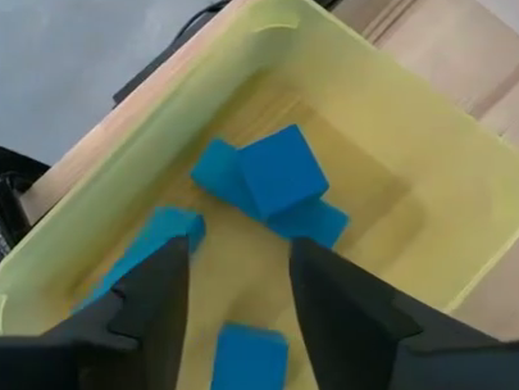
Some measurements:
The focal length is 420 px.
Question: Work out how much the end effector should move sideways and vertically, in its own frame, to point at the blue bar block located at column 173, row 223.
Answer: Left by 3 centimetres / down by 3 centimetres.

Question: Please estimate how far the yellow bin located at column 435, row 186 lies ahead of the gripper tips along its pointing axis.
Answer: About 9 centimetres.

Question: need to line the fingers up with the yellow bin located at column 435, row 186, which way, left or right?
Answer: Right.

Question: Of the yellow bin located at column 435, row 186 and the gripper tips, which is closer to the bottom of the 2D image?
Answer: The gripper tips.

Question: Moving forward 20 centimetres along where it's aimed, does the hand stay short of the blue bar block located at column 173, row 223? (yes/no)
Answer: No.

